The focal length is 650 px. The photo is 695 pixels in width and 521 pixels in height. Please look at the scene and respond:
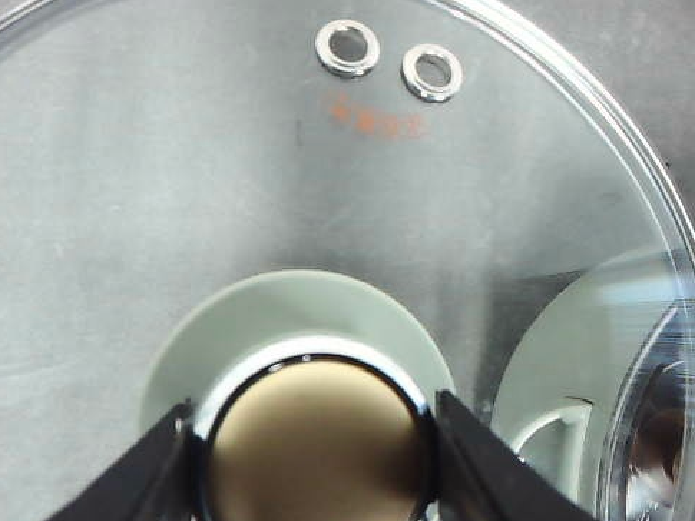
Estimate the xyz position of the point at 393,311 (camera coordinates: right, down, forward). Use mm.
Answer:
(9, 10, 128)

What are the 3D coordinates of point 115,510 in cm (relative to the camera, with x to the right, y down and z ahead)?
(-2.7, 2.9, 7.4)

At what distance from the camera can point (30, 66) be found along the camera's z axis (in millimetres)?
386

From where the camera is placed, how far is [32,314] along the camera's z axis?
1.210ft

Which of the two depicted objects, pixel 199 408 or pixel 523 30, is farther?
pixel 523 30

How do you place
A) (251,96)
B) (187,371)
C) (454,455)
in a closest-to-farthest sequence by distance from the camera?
(454,455)
(187,371)
(251,96)

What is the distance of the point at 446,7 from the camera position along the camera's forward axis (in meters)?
0.184

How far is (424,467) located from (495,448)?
14mm

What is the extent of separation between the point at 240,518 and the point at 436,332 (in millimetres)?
310

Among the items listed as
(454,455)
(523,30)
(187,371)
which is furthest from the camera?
(523,30)

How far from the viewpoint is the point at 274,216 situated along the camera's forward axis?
0.393 m

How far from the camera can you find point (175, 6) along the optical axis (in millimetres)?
400

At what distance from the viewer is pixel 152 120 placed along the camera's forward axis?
1.283ft

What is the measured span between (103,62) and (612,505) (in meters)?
0.357

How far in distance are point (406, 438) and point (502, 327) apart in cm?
31.4

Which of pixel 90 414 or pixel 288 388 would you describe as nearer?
pixel 288 388

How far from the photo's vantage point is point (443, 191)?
408 mm

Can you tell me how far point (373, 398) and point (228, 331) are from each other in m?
0.035

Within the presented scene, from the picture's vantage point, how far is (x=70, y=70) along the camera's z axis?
38.9 centimetres

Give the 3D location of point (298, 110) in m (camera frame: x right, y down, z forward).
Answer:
(-0.030, -0.093, 0.402)

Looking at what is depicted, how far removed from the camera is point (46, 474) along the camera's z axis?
0.359 meters

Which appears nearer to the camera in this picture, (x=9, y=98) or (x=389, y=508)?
(x=389, y=508)

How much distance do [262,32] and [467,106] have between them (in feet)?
0.446
